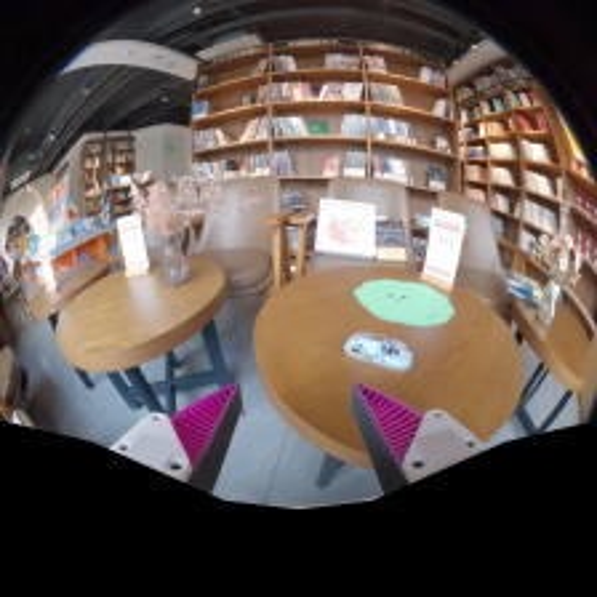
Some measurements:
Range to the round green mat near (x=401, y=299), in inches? 20.7 in
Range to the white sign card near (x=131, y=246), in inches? 26.0 in
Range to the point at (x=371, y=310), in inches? 19.2 in
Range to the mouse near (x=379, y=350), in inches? 13.9 in
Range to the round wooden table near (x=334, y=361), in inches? 14.2 in
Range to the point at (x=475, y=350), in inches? 13.8 in
